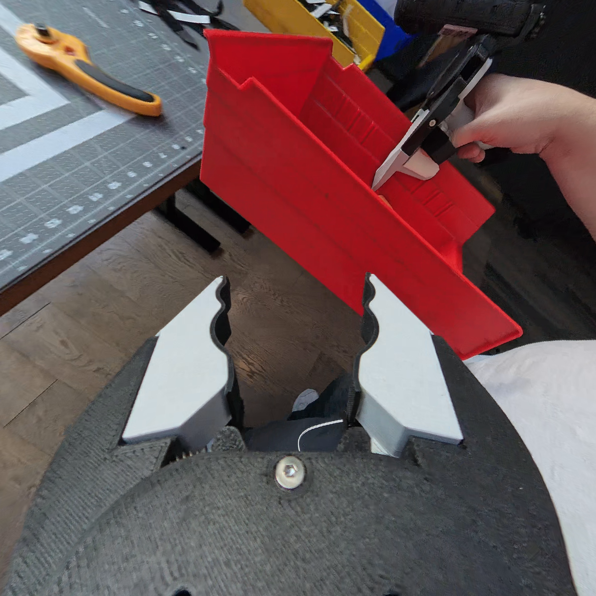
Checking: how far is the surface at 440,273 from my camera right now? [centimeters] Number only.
17.1
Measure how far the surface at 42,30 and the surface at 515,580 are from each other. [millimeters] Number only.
563
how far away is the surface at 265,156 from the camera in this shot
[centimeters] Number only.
17.6
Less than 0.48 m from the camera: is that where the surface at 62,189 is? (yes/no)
Yes
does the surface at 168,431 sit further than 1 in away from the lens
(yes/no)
Yes
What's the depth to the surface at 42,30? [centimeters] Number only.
30.0
